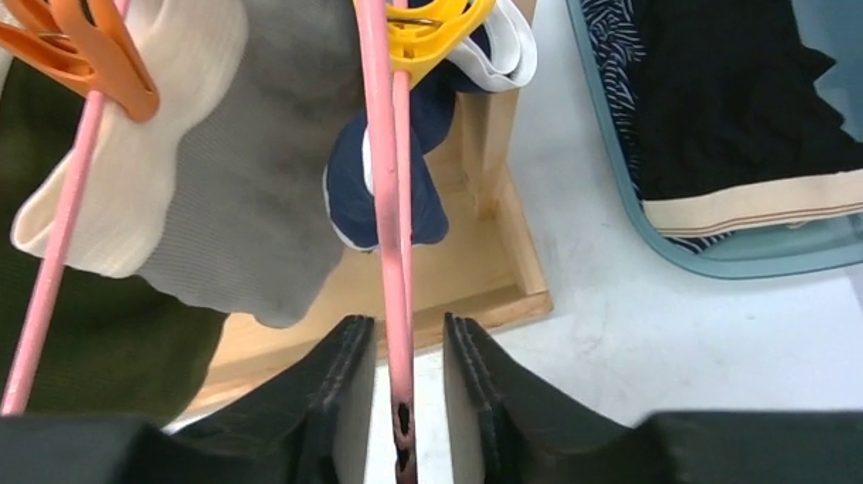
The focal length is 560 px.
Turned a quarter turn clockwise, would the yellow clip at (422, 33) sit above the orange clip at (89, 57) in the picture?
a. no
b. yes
a

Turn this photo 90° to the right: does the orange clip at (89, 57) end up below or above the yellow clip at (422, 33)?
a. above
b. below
a

